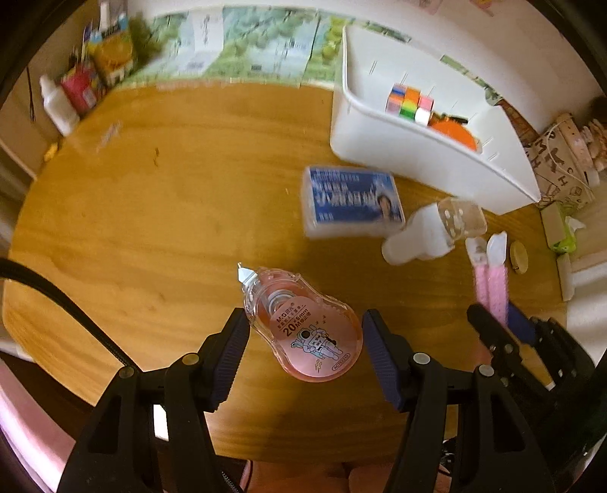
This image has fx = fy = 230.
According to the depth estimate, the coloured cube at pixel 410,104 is 21.3 centimetres from the camera.
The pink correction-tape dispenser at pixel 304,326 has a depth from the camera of 11.0 centimetres.
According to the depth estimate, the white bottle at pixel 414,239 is 20.7 centimetres from the camera.
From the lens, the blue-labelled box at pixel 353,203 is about 18.7 centimetres away.
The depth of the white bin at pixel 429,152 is 18.8 centimetres.
